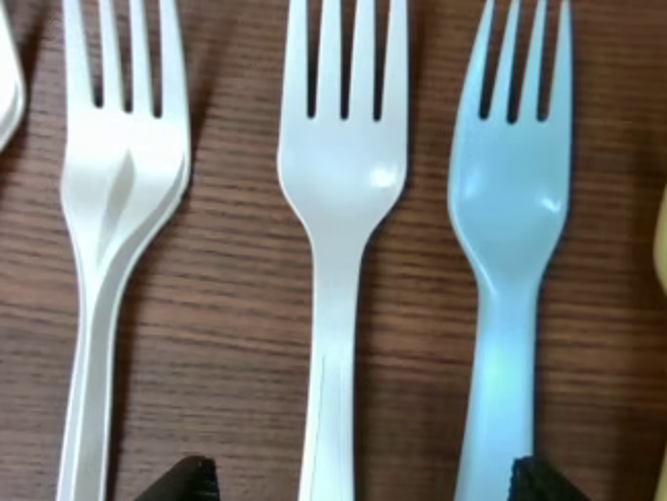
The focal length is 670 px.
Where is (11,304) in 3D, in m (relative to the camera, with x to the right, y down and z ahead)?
(-0.072, 0.012, 0.154)

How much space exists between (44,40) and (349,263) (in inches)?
3.20

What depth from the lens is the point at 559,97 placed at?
0.137 meters

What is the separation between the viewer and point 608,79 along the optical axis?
140 millimetres

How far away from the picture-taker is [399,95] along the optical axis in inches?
5.53

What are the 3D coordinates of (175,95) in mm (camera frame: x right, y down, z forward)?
(-33, -32, 142)

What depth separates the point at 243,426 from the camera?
154mm

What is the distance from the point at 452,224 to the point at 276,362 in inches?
1.97

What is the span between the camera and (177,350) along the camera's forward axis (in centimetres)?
15.2

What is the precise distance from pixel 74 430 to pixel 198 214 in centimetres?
5.7

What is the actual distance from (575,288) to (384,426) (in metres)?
0.053

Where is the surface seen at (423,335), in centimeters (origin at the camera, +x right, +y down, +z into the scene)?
(2.0, 1.9, 14.9)

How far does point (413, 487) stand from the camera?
0.153 meters

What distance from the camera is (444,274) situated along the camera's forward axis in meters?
0.147

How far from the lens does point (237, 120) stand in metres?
0.145

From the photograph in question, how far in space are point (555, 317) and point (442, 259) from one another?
2.9 cm

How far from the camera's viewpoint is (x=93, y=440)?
6.08 inches

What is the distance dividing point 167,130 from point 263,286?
0.129ft
